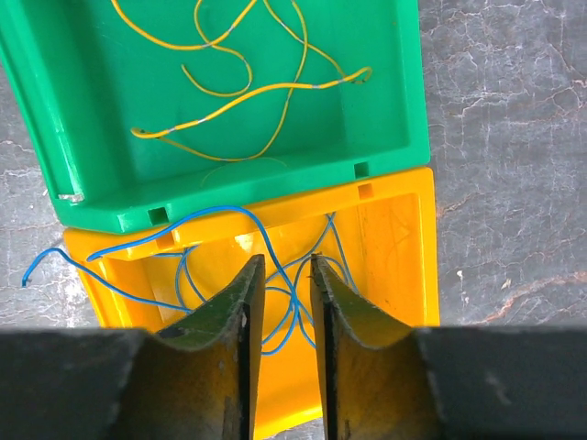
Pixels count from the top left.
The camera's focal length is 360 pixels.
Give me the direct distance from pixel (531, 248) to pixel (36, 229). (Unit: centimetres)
35.6 centimetres
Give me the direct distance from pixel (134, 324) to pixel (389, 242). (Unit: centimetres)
14.7 centimetres
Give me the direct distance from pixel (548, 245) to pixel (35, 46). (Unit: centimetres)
36.5 centimetres
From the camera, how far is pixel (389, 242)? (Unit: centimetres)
20.6 centimetres
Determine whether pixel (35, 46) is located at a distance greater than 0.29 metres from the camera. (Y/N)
N
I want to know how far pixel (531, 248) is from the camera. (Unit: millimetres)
291 millimetres
